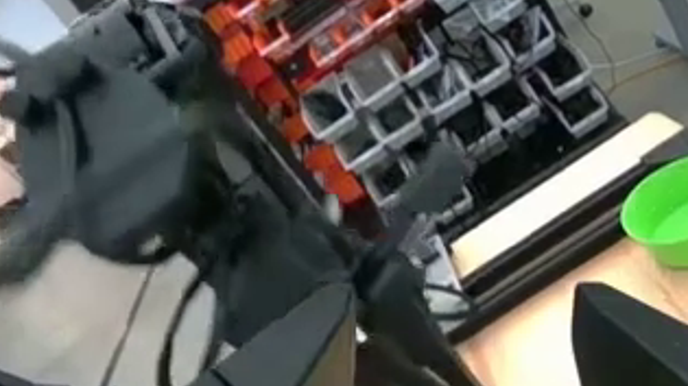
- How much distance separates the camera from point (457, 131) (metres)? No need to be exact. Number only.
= 2.3
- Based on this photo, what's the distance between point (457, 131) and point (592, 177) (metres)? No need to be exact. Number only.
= 1.5
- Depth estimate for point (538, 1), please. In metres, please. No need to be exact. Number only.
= 2.2
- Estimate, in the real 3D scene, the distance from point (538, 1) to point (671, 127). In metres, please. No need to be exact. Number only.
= 1.6
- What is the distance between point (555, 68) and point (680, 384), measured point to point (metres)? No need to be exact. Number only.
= 2.3
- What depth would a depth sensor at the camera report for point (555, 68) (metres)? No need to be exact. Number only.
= 2.3
